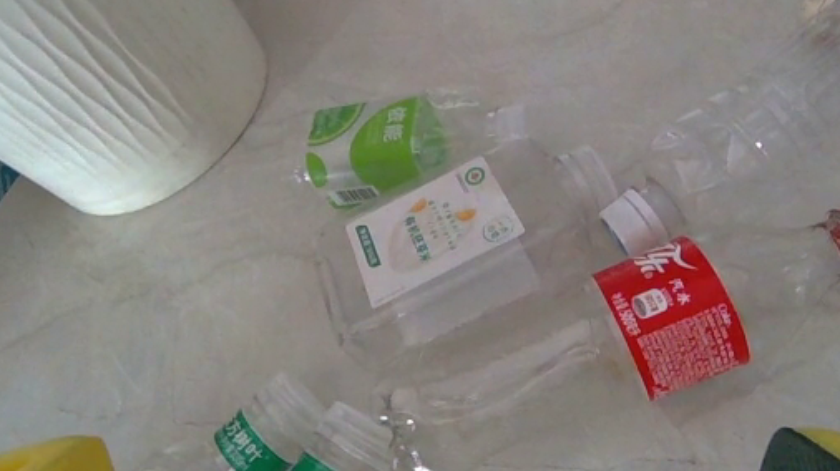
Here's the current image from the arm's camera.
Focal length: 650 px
<question>Which is closer to the gripper's fingertips, the red-label bottle @ column 668, row 319 or the green-label bottle @ column 377, row 140?</question>
<answer>The red-label bottle.</answer>
<question>Relative to the white-label bottle @ column 432, row 234, is the red-label bottle @ column 668, row 319 on the left or the right in the image?</question>
<answer>Right.</answer>
<question>To get the white-label bottle @ column 432, row 234 onto the red-label bottle @ column 668, row 319, is the required image direction down or up?</question>
<answer>Down.</answer>
